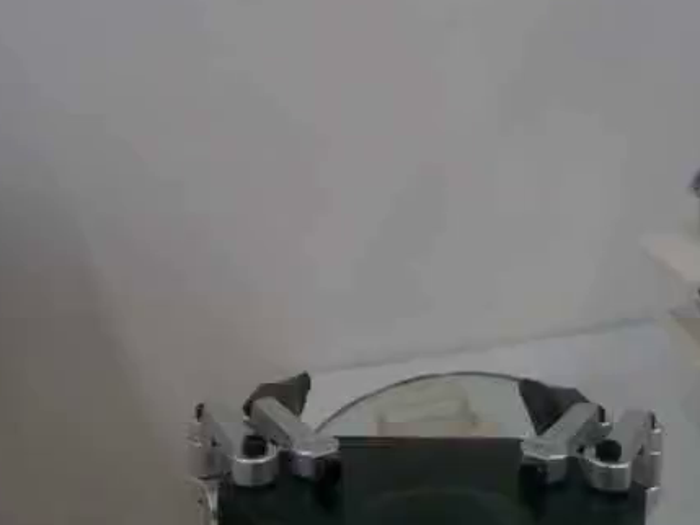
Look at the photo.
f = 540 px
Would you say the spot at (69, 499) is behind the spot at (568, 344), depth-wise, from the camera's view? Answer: Yes
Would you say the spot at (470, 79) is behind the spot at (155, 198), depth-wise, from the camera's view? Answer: No
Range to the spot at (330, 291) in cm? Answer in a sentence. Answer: From the lens, the spot at (330, 291) is about 69.3 centimetres away.
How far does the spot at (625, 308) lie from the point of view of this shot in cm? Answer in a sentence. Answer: From the viewpoint of this photo, the spot at (625, 308) is 62.2 centimetres away.
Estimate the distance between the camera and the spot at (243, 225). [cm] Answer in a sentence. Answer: In this image, the depth of the spot at (243, 225) is roughly 68.5 centimetres.
